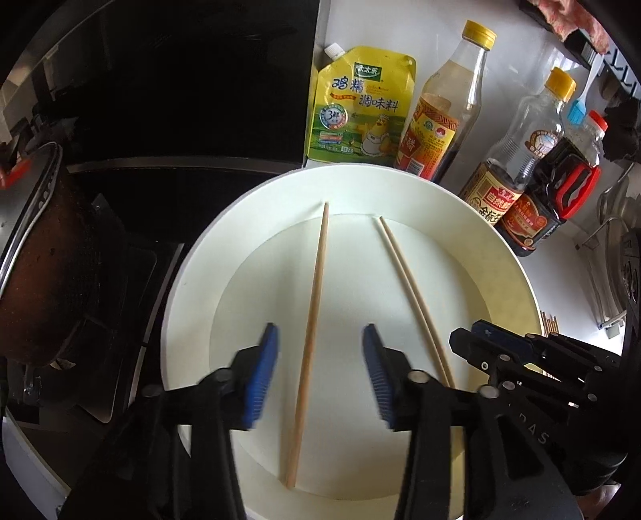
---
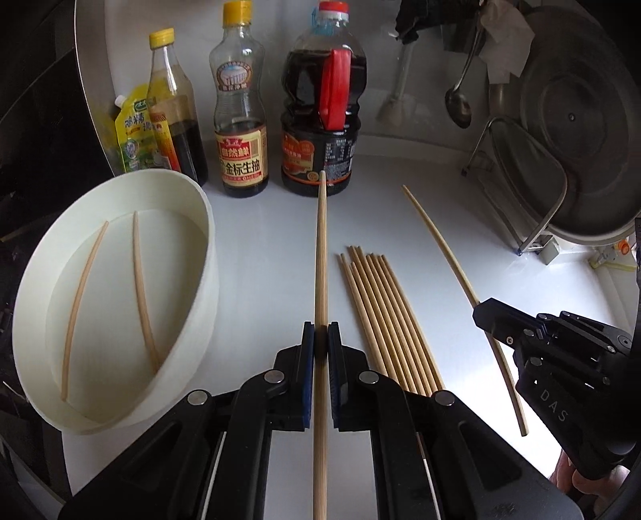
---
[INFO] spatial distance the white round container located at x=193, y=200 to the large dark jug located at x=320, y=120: 17 cm
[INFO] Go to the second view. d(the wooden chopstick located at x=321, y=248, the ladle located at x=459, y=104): 35 cm
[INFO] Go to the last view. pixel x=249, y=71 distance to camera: 18 cm
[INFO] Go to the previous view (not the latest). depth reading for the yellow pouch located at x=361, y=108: 27 cm
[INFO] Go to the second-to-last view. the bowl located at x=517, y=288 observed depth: 18 cm
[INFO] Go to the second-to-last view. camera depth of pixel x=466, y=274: 23 cm
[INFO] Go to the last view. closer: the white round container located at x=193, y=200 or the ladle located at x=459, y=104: the white round container
